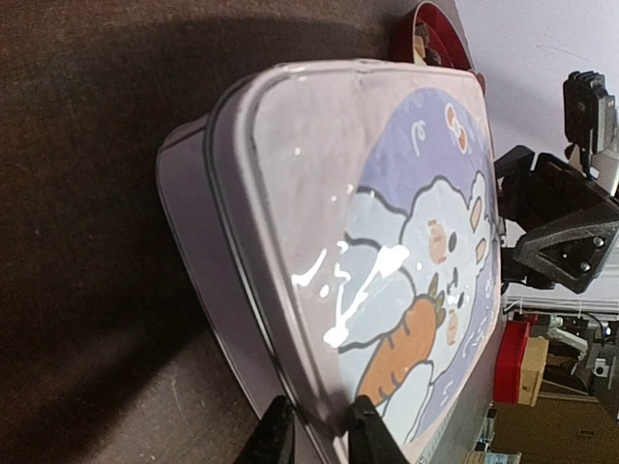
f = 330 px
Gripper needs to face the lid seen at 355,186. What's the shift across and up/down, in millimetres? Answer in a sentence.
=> The sideways and vertical offset from the gripper's axis to the lid seen at 355,186 is 9 mm right and 65 mm up.
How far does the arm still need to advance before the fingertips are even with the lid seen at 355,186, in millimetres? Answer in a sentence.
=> The approach depth from the fingertips to the lid seen at 355,186 is about 20 mm.
